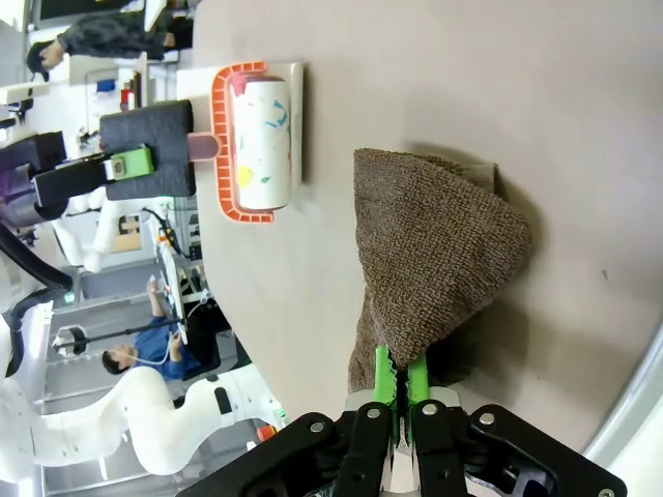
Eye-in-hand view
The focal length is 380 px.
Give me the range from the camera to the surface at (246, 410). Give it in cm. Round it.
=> 71 centimetres
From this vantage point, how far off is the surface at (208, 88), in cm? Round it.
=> 29 centimetres
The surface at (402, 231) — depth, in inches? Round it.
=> 6 inches
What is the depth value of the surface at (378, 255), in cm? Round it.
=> 15 centimetres
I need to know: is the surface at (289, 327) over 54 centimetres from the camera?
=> no
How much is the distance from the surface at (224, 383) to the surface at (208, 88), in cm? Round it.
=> 59 centimetres
